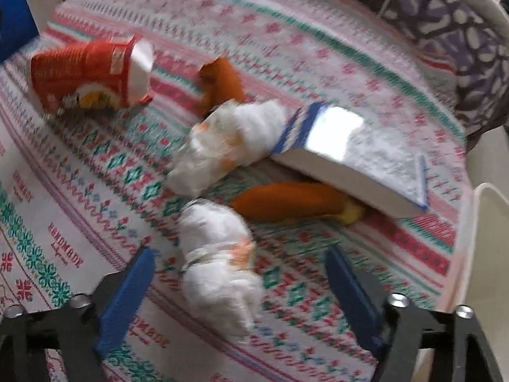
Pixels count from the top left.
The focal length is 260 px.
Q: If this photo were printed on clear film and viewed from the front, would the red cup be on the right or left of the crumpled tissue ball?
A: Left.
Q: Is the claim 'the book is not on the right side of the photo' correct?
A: No.
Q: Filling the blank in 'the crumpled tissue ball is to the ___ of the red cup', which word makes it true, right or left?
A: Right.
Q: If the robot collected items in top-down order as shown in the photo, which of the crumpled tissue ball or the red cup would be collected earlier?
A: The red cup.
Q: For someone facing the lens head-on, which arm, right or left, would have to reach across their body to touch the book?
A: Right.
